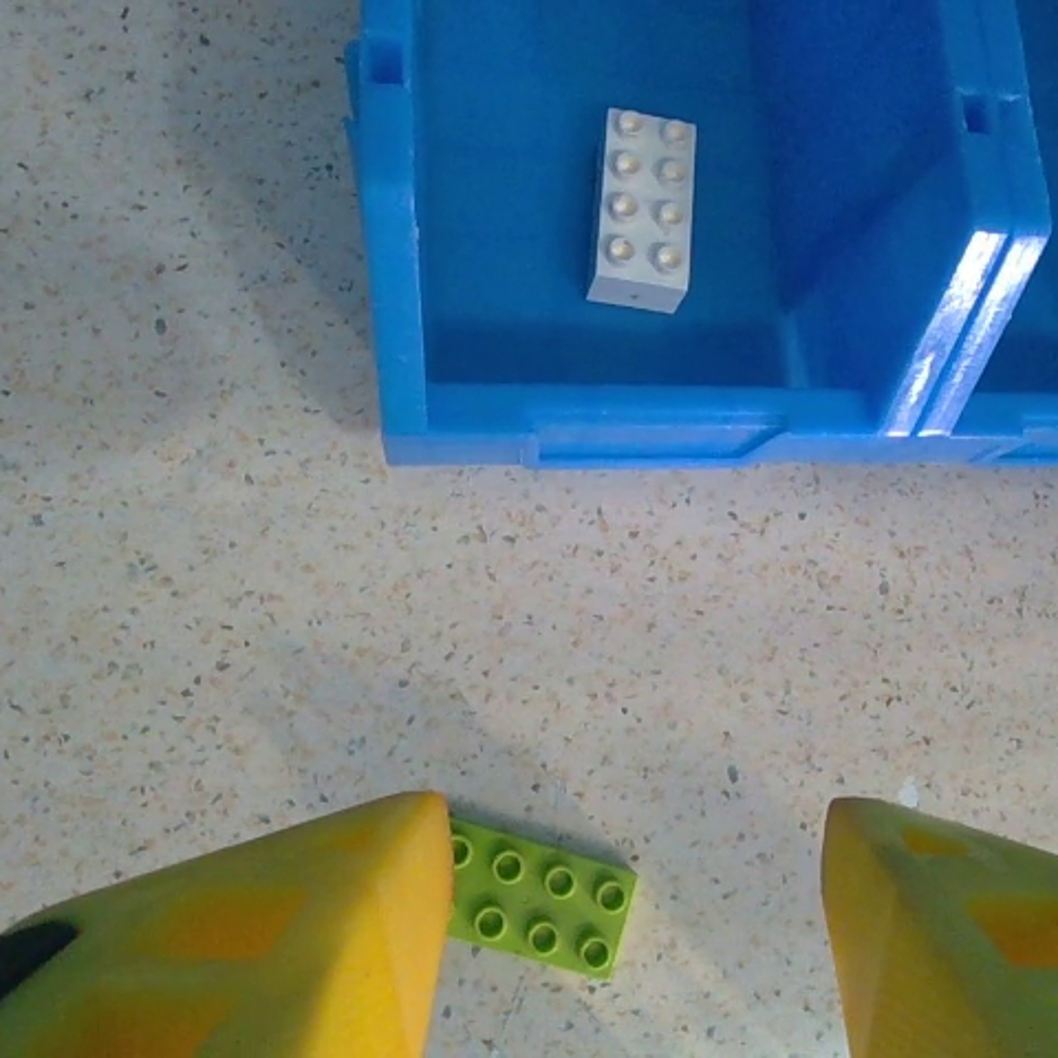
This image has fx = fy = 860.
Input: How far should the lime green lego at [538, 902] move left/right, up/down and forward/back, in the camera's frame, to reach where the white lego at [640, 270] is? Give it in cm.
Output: 3.0 to the right, 19.5 up, 3.2 forward
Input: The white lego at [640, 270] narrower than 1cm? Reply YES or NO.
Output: NO
